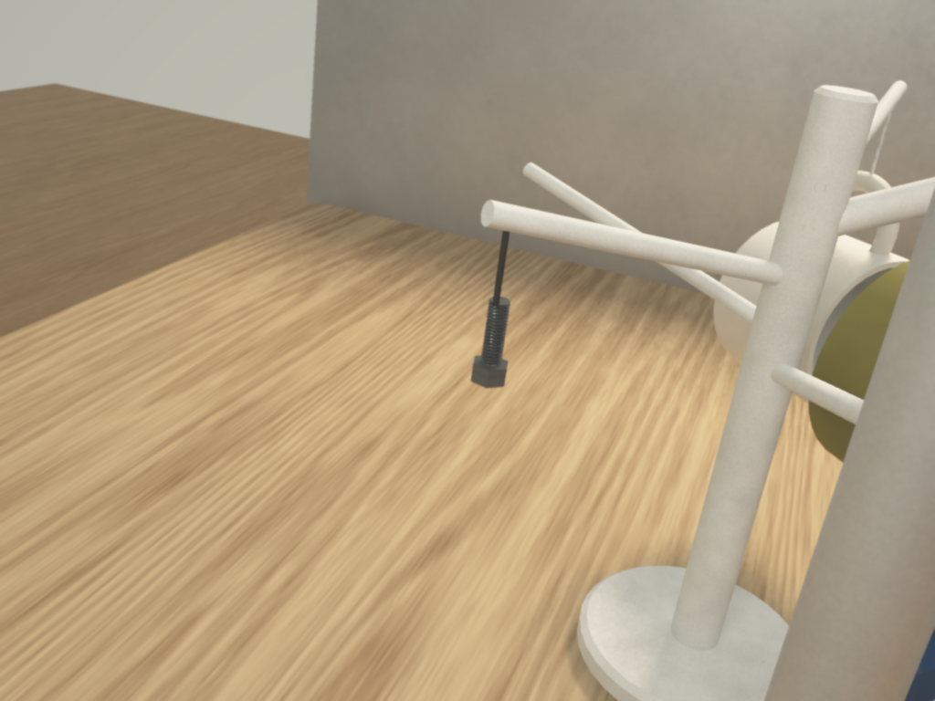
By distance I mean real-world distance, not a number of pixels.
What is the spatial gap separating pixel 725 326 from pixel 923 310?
430mm

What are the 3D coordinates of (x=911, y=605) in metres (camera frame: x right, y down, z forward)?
(0.063, 0.036, 0.136)

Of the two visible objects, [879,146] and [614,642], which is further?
[879,146]

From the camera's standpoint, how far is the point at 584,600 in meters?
0.484

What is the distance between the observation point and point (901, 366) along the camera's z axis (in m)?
0.127

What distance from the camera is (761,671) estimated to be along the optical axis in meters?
0.448

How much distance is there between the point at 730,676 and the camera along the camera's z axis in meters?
0.442

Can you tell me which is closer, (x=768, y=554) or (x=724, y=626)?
(x=724, y=626)

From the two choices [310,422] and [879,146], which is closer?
[879,146]

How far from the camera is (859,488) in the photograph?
0.135 m

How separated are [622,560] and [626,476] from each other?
3.64 inches

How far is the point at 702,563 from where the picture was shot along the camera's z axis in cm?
43.9

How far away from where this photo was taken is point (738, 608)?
488 mm

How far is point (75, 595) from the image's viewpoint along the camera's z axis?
45.7 centimetres

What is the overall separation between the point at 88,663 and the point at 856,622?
37.1 cm

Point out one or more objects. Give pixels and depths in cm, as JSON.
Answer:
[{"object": "bolt", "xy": [492, 350], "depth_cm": 34.6}]

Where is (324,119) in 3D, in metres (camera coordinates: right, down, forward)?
(-0.156, -0.253, 1.048)

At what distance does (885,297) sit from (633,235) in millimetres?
125
